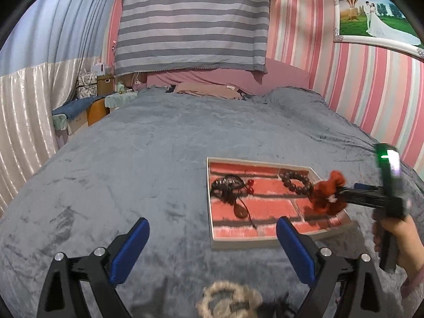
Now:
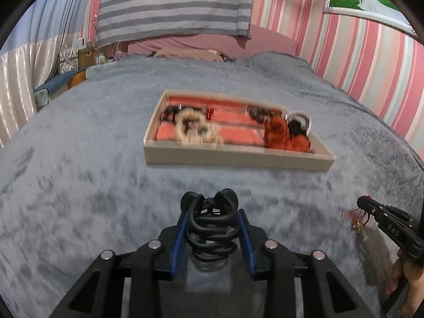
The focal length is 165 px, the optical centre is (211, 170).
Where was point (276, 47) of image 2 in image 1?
[290, 81]
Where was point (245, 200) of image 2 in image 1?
[288, 274]
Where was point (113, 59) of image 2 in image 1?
[132, 89]
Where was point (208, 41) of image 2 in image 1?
[227, 77]
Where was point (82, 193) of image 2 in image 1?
[157, 277]
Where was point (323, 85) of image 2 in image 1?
[339, 125]
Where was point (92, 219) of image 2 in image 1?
[175, 301]
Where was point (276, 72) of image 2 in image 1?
[294, 112]
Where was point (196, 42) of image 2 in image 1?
[214, 77]
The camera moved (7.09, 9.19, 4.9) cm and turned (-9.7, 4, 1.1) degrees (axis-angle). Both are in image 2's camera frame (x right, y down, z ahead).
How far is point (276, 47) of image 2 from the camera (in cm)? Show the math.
In image 1: (290, 81)
Lens distortion: too large to triangulate
Estimated depth ≈ 144.5 cm
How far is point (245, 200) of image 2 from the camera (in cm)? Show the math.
In image 1: (288, 274)
Lens distortion: too large to triangulate
Estimated depth ≈ 18.8 cm
